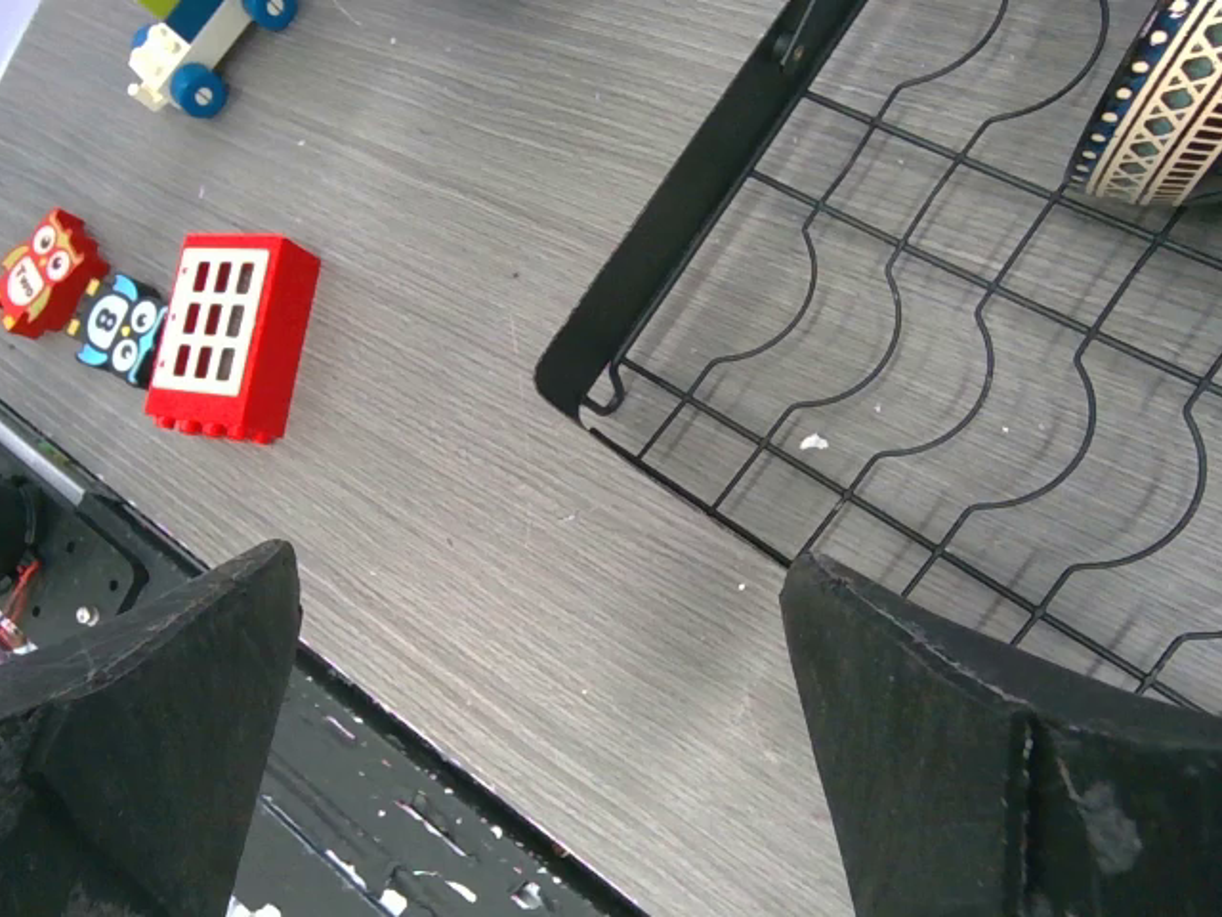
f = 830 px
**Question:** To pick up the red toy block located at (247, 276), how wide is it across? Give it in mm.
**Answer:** 69

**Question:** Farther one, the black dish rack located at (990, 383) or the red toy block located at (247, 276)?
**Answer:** red toy block

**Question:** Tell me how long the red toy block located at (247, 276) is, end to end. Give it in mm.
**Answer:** 101

